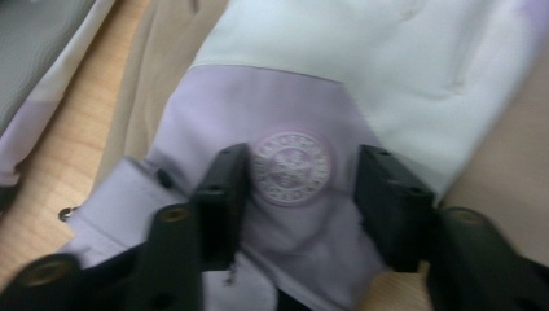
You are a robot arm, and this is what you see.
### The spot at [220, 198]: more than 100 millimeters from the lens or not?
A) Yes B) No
B) No

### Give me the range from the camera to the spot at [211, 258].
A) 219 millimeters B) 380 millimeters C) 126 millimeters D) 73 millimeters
D) 73 millimeters

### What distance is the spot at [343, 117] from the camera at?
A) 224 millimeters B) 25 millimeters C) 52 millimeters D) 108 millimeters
D) 108 millimeters

